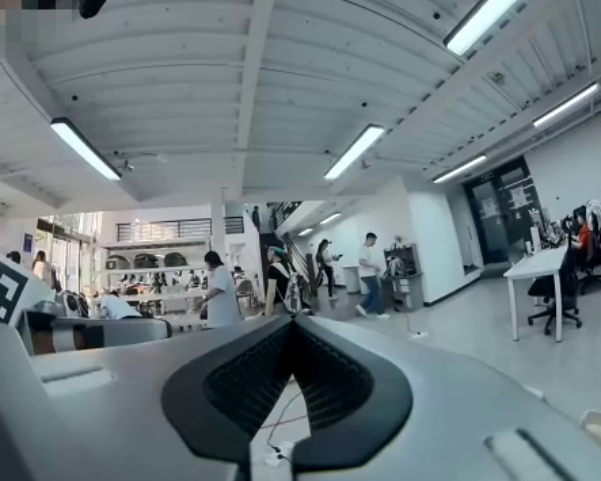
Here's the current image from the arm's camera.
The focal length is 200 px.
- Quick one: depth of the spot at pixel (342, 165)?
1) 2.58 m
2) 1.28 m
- 1) 2.58 m
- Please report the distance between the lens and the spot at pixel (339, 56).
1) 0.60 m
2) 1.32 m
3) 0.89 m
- 2) 1.32 m
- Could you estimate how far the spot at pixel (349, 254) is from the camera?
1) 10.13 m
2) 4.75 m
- 2) 4.75 m
